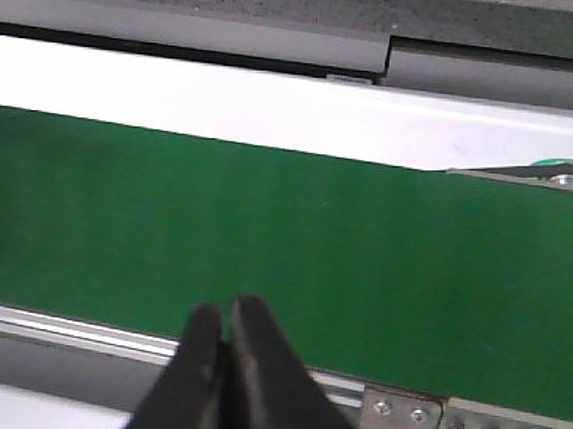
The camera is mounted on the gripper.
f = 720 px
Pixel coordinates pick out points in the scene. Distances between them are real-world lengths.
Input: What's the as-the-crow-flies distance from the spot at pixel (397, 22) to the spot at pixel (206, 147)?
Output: Around 8 inches.
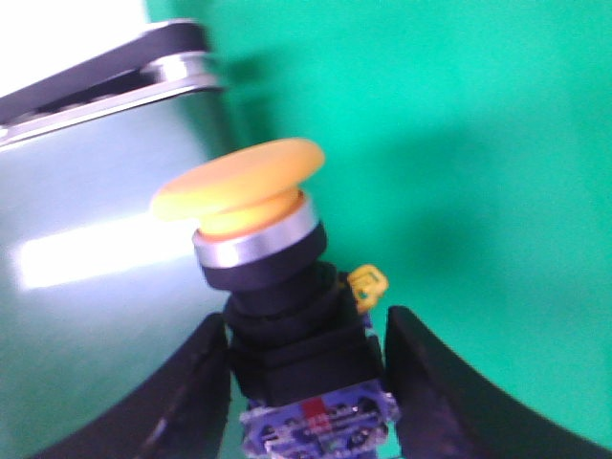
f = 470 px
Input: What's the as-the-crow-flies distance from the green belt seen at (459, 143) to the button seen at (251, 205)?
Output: Around 7 inches.
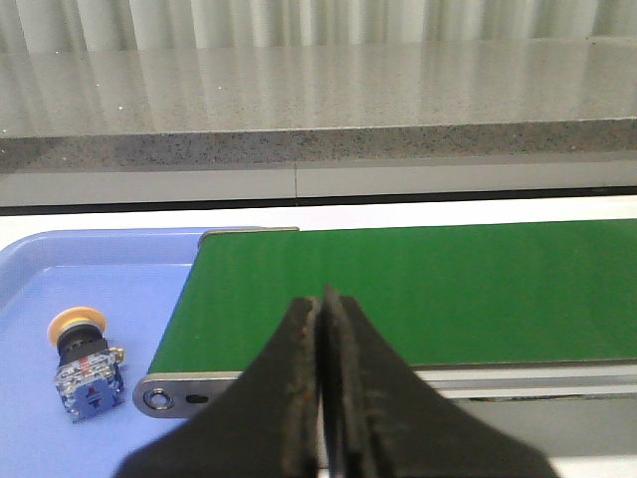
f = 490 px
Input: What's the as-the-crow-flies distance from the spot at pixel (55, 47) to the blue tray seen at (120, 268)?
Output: Around 30 inches.
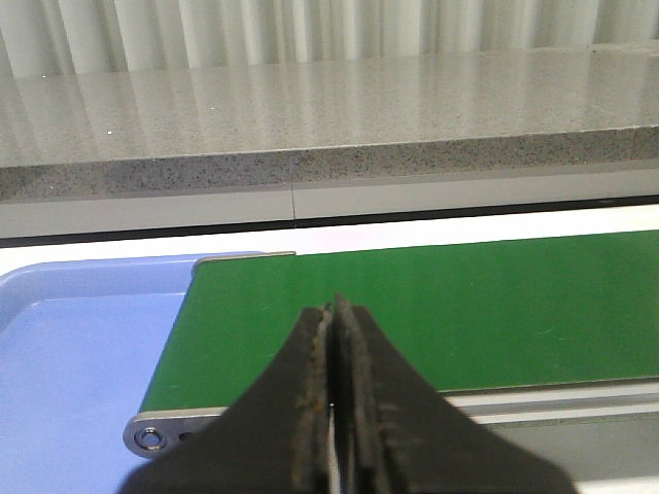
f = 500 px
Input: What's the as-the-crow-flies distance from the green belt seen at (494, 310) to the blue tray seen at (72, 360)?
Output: Around 13 inches.
